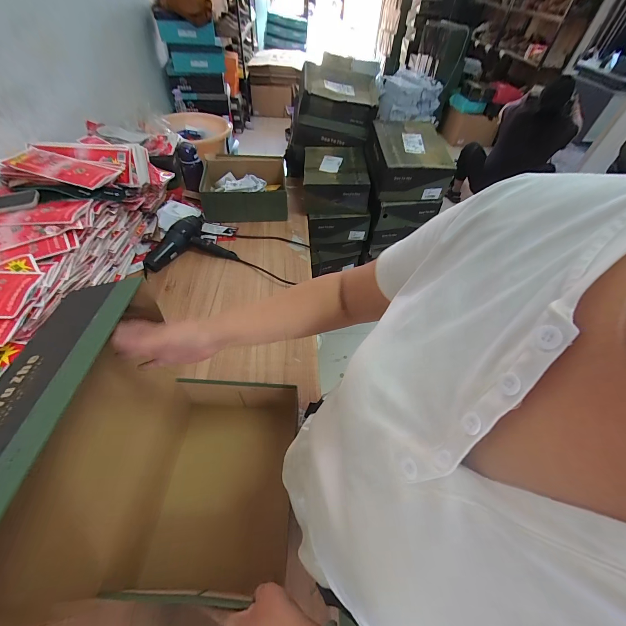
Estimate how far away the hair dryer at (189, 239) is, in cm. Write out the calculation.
Edge pixels: (143, 267), (236, 253)
Real span ~ 31.8 cm
Apparent span = sqrt((236 - 143)**2 + (267 - 253)**2) = 94 px
Focal length ~ 290 px
Distance from the camera = focal length * real span / apparent span = 290 * 31.8 / 94 = 98.1 cm
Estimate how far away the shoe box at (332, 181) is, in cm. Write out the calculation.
Edge pixels: (336, 147), (336, 215)
Real span ~ 28.9 cm
Apparent span = 215 - 147 = 68 px
Distance from the camera = focal length * real span / apparent span = 290 * 28.9 / 68 = 123.2 cm
